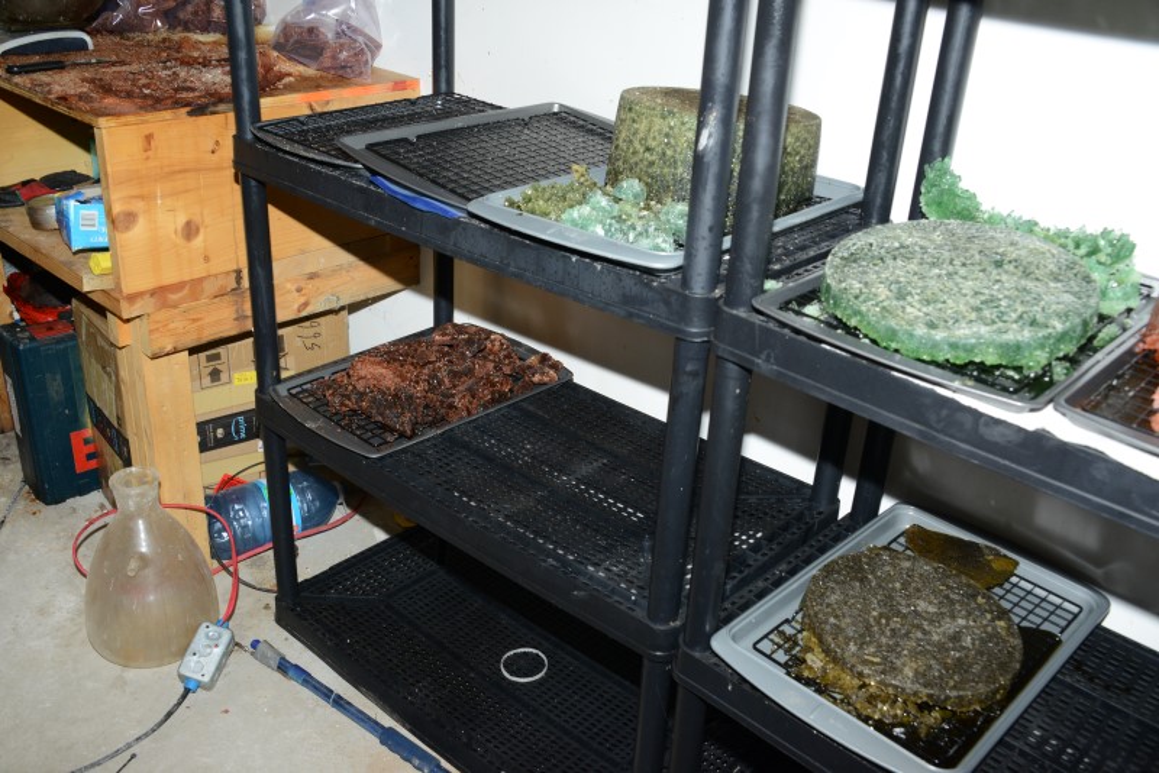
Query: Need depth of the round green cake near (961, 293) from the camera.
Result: 4.9 ft
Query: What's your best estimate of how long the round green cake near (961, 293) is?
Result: 0.9 ft
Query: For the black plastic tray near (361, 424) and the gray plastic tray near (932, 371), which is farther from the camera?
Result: The black plastic tray
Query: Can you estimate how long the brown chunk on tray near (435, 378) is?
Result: 1.0 ft
